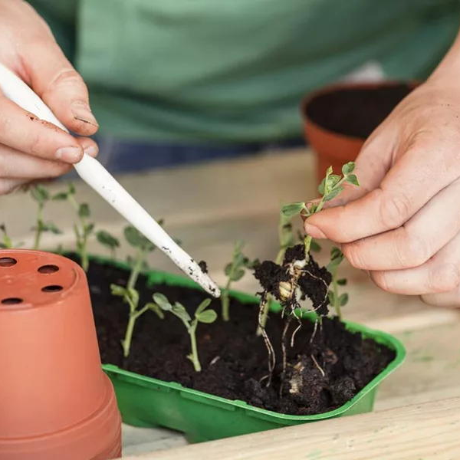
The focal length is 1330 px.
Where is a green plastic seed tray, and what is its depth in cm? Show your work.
Pixel: (218, 409)
Endpoints: (117, 395), (400, 363)
Size in the image = √((400 - 117)² + (395 - 363)²) = 285 px
True size ≈ 14.0 cm
Depth = focal length × true size / size in the image = 1330 × 14.0 / 285 = 65.3 cm
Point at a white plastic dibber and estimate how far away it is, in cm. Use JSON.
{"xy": [101, 178], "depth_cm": 65.0}
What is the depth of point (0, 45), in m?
0.699
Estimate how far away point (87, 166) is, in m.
0.652
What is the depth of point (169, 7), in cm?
92.5
